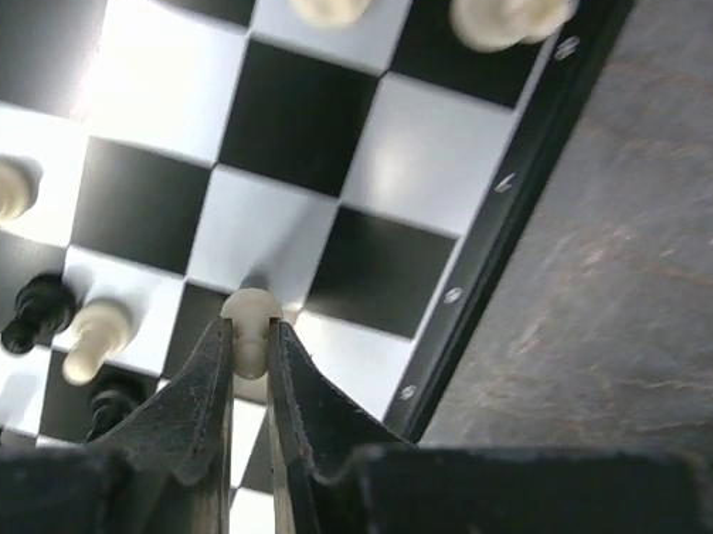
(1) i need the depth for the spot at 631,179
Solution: Approximately 17.3 centimeters
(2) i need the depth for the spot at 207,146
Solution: Approximately 14.2 centimeters
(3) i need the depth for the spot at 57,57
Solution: Approximately 13.1 centimeters
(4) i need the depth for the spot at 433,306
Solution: Approximately 16.6 centimeters
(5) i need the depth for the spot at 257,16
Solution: Approximately 13.2 centimeters
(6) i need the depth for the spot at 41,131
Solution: Approximately 13.7 centimeters
